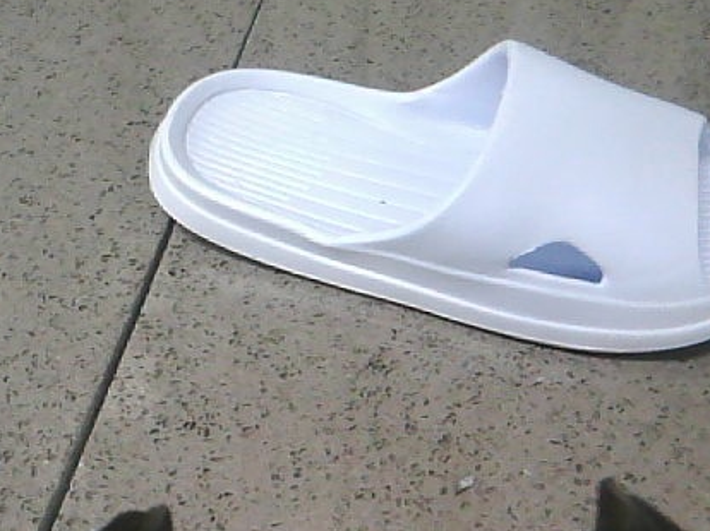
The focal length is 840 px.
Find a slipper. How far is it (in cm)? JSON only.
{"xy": [523, 197], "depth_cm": 27.2}
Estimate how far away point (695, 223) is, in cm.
28.1
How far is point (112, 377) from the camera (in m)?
0.278
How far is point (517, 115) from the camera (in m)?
0.280
